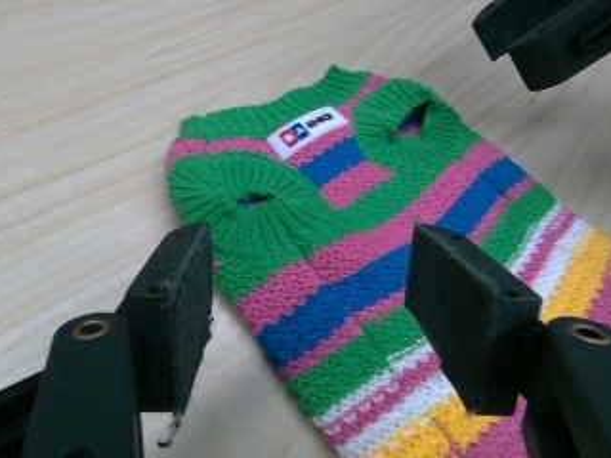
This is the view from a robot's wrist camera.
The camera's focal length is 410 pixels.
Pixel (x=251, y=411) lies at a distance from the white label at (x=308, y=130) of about twelve centimetres.
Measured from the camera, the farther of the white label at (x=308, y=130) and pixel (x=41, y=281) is the white label at (x=308, y=130).
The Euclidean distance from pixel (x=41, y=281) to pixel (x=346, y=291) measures eleven centimetres.
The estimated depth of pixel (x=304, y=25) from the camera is twenty-seven centimetres.
